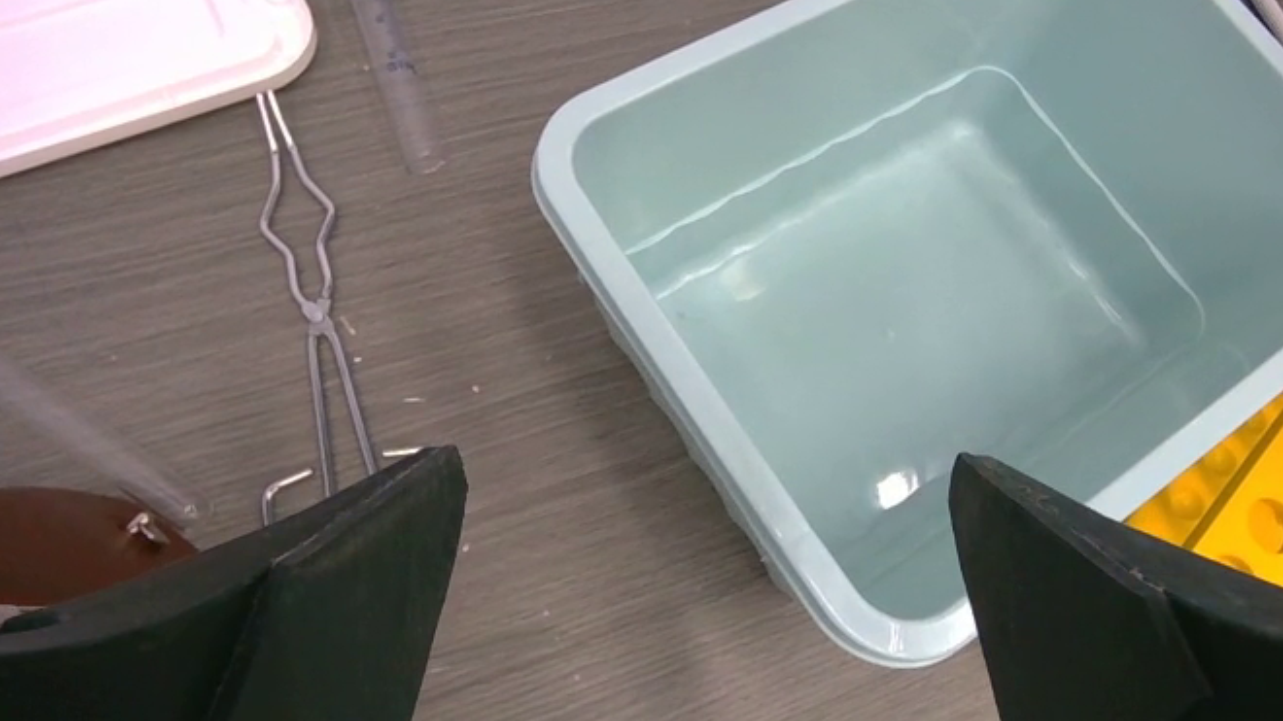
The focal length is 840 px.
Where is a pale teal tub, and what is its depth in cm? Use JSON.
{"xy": [984, 212], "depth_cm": 45.9}
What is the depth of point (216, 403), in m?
0.372
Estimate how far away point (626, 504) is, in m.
0.385
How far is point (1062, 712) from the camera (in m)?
0.102
